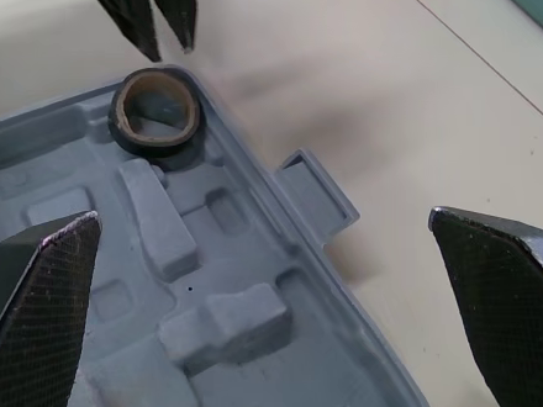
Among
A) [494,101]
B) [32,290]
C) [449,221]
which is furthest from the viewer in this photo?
[494,101]

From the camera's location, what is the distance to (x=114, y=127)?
219mm

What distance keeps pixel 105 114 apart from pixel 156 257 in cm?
8.1

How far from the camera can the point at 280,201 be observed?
209 millimetres

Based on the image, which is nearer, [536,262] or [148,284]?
[536,262]

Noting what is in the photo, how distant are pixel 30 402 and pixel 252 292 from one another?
12.9 cm

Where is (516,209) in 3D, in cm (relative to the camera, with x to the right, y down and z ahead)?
(12.4, 0.3, 25.6)

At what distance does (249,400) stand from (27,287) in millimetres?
131

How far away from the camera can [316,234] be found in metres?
0.20

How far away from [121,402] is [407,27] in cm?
28.0

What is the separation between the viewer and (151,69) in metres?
0.23

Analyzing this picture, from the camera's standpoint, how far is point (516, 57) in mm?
327

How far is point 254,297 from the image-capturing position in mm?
190

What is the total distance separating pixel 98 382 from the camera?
170mm

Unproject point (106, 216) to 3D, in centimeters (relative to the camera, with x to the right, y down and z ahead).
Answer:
(-7.2, 0.6, 20.4)

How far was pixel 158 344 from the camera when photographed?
0.18m

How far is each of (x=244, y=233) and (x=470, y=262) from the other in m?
0.13

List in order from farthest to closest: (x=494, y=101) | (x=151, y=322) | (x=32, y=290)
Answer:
1. (x=494, y=101)
2. (x=151, y=322)
3. (x=32, y=290)

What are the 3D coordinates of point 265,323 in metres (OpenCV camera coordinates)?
(-0.003, 0.046, 0.188)

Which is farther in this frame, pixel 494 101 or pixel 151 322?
pixel 494 101

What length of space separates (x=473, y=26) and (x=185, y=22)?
0.737ft

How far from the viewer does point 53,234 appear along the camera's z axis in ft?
0.26

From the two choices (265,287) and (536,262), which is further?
(265,287)
